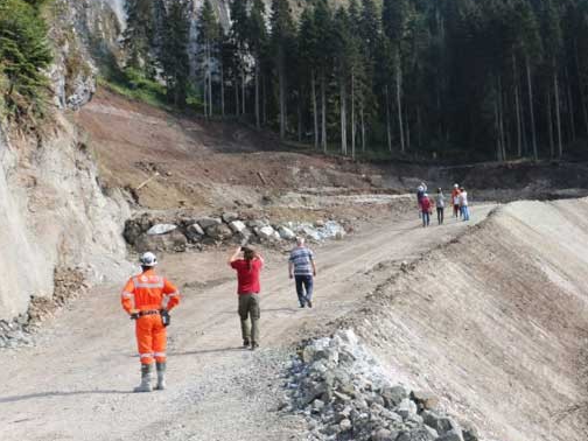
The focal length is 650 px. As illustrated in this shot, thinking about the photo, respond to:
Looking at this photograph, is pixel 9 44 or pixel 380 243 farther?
pixel 380 243

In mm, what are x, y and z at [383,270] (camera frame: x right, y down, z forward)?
(2421, 1327, 17593)

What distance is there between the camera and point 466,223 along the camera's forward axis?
25817mm

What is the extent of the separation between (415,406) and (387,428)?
4.23ft

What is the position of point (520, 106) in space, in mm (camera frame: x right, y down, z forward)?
(24834, -12433, 69395)

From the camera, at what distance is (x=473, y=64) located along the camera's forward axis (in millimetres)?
75492

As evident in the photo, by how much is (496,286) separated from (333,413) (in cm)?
1203

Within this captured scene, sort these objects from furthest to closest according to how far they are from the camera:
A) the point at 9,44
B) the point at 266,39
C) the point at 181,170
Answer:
the point at 266,39 > the point at 181,170 > the point at 9,44

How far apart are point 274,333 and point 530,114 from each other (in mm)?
64605

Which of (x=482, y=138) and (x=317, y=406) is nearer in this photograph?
(x=317, y=406)

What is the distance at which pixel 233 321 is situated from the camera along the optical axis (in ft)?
44.2

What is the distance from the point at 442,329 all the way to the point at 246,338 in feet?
17.0

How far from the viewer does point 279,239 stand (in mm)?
25380

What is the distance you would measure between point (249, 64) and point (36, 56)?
60415 mm

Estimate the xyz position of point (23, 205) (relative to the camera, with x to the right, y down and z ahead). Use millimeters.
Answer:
(-6677, -386, 16708)

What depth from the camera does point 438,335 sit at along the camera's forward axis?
45.7ft

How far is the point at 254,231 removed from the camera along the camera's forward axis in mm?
25235

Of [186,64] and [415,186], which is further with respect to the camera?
[186,64]

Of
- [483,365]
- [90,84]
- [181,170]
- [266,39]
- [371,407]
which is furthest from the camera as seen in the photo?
[266,39]

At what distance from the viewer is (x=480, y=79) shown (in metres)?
71.4

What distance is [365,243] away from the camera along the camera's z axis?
2453 centimetres

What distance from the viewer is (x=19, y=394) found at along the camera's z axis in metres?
9.69

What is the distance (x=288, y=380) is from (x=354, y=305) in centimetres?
504
